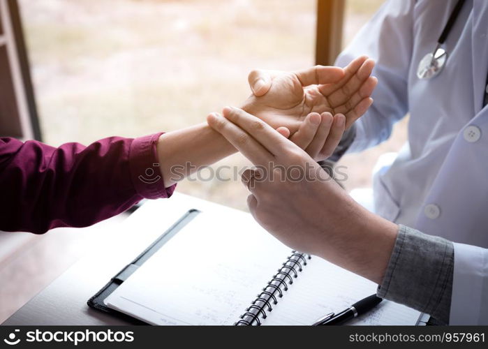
What's the black pen seen at (350, 311)'s width?
1.1 cm
Whats the length of the stethoscope chest piece seen at (432, 63)
(a) 3.0 cm (b) 1.5 cm (c) 4.4 cm (d) 2.1 cm
c
Longest visible extent of the spiral notebook seen at (241, 282)?
(a) 43.0 cm (b) 29.4 cm (c) 63.1 cm
b
